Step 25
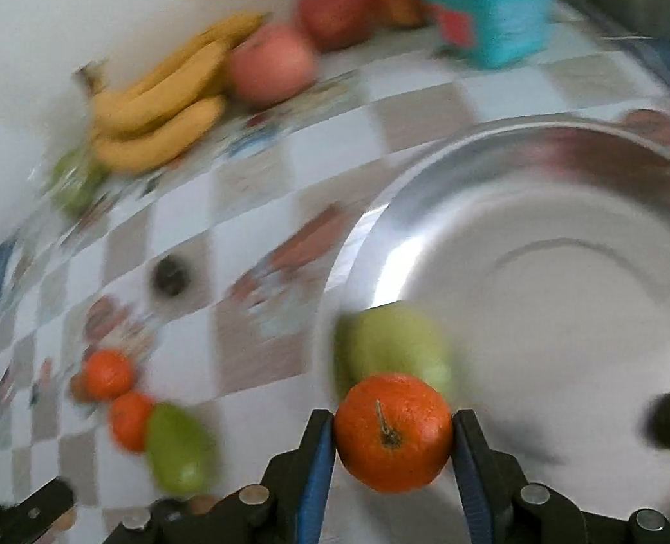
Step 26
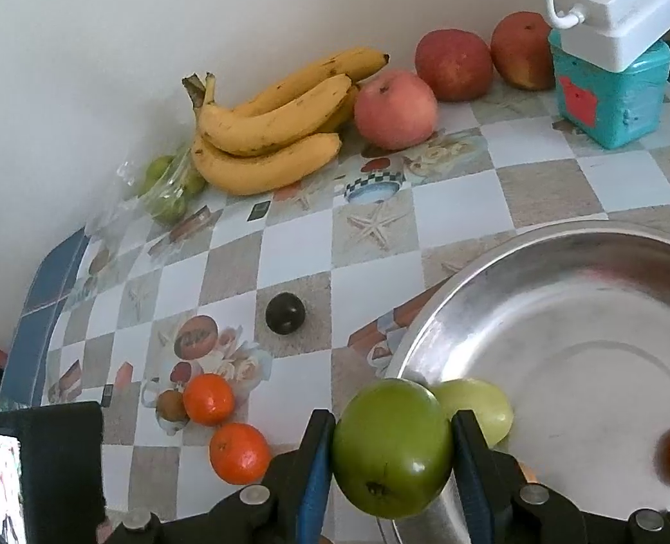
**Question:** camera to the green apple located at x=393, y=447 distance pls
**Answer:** 94 mm

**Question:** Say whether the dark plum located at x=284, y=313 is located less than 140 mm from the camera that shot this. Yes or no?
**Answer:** No

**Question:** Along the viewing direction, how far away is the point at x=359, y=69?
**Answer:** 341 mm

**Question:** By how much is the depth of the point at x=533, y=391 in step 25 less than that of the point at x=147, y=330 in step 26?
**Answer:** 205 mm

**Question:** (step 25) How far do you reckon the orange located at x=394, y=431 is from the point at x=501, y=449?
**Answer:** 82 mm

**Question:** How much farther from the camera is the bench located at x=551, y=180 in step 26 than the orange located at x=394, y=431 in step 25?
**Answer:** 151 mm

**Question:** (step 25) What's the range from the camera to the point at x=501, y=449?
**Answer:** 150 mm

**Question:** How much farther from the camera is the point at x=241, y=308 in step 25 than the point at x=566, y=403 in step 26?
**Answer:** 65 mm

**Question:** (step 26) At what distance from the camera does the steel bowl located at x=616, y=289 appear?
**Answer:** 189 mm

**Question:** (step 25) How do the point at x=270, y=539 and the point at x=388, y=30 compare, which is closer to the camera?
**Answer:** The point at x=270, y=539

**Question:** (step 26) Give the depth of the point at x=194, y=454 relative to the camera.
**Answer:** 262 mm

